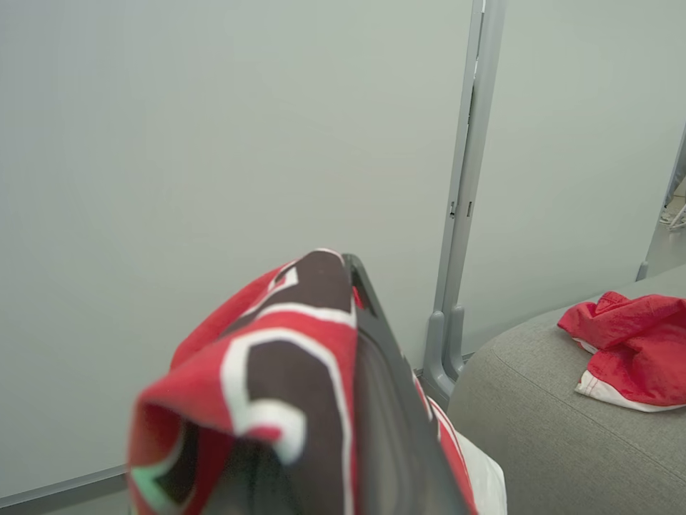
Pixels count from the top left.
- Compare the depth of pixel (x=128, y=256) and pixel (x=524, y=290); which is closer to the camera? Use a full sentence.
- Comparing pixel (x=128, y=256) with pixel (x=524, y=290), the nearer to the camera is pixel (x=128, y=256).
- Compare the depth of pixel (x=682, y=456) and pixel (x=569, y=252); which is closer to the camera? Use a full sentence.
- Comparing pixel (x=682, y=456) with pixel (x=569, y=252), the nearer to the camera is pixel (x=682, y=456).
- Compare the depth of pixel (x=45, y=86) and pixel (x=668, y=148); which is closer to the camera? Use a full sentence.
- Comparing pixel (x=45, y=86) with pixel (x=668, y=148), the nearer to the camera is pixel (x=45, y=86).
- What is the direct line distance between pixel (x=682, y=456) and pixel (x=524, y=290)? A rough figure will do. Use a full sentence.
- The distance of pixel (x=682, y=456) from pixel (x=524, y=290) is about 674 millimetres.
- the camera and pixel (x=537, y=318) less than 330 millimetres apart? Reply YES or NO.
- NO
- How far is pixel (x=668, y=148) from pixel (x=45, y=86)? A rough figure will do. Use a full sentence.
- Measured point to point, pixel (x=668, y=148) and pixel (x=45, y=86) are 1626 millimetres apart.
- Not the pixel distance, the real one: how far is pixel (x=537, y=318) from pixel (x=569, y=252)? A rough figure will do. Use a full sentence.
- The vector from pixel (x=537, y=318) to pixel (x=569, y=252) has a length of 539 millimetres.
